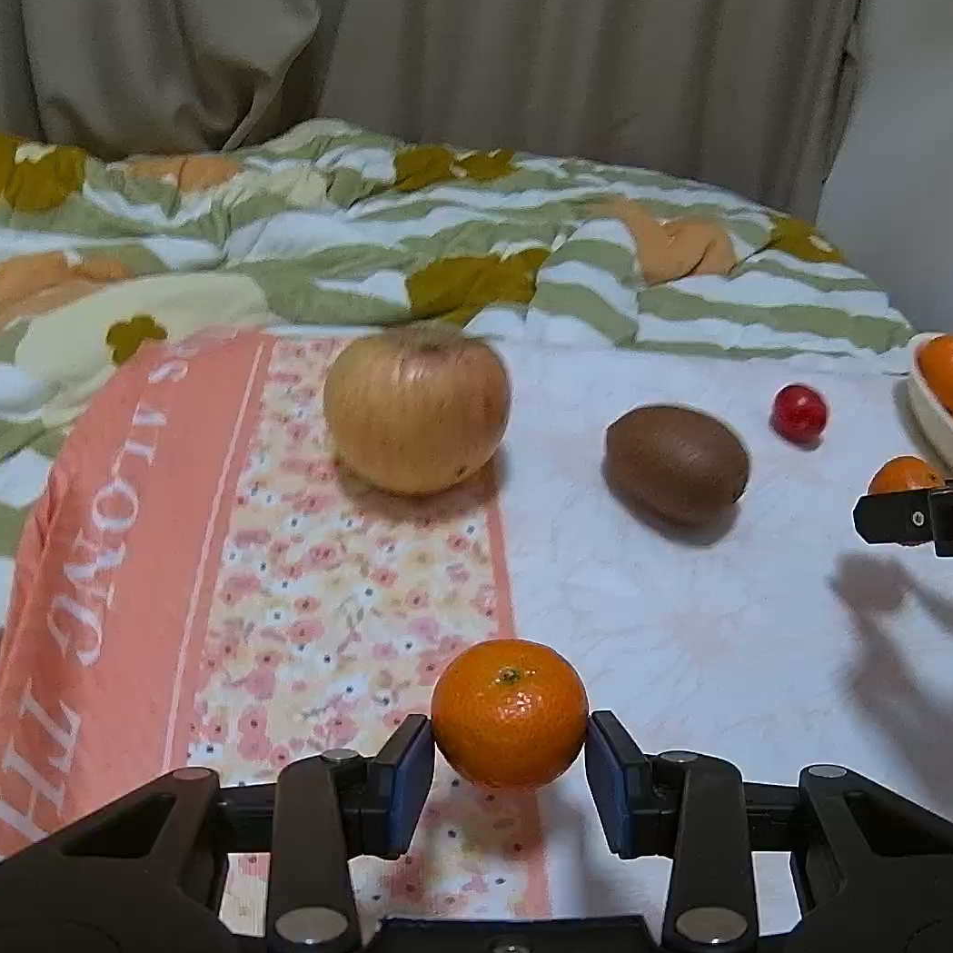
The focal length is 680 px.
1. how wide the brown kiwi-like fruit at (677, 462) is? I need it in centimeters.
6 centimeters
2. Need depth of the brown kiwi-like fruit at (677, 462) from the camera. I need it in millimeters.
258 millimeters
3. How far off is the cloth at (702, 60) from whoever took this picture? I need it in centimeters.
109 centimeters
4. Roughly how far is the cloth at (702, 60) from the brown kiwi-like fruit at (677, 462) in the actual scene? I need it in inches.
55 inches
